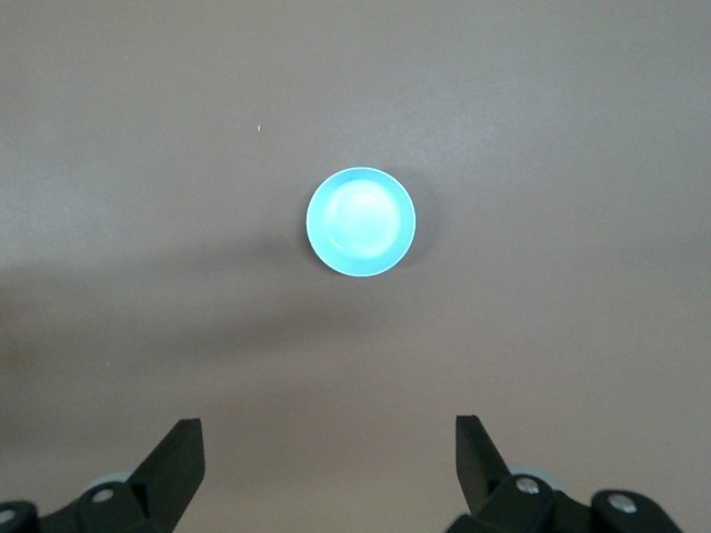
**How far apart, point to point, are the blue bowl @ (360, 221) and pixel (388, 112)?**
12.8 centimetres.

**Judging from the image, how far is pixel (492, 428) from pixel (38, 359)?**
60.1 centimetres.

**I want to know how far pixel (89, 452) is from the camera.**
58.0 centimetres.

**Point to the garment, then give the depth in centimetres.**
No garment in this image.

